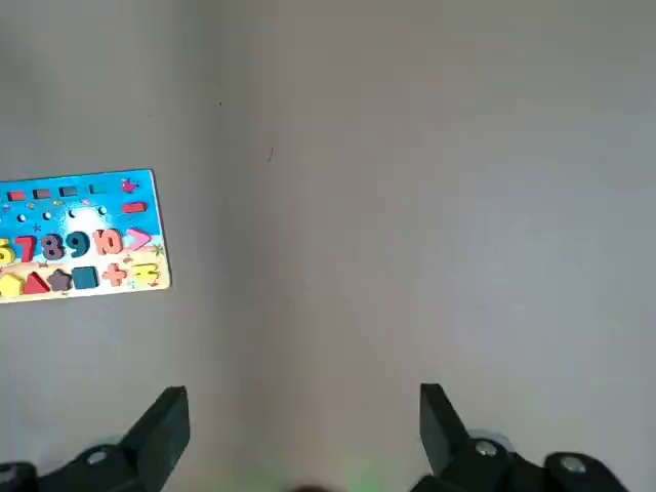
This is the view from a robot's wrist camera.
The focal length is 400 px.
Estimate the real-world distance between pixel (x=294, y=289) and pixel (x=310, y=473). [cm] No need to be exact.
About 32 centimeters
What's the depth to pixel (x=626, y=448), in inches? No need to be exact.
About 25 inches
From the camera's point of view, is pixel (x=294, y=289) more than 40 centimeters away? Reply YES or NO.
YES
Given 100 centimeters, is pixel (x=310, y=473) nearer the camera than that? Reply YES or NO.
YES
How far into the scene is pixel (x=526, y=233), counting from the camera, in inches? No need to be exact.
About 23 inches
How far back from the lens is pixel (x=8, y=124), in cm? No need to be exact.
About 56 centimeters
